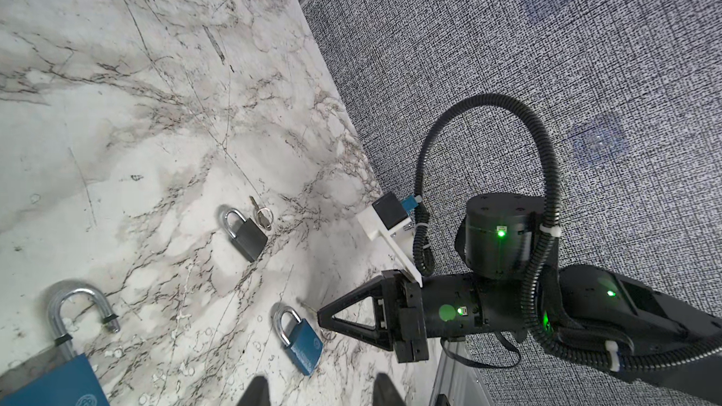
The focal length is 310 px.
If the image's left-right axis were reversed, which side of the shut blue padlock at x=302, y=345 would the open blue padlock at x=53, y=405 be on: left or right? Right
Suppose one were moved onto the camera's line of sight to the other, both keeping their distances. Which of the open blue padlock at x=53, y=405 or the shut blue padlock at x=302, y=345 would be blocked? The shut blue padlock
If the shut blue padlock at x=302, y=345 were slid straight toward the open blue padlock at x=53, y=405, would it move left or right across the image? Left
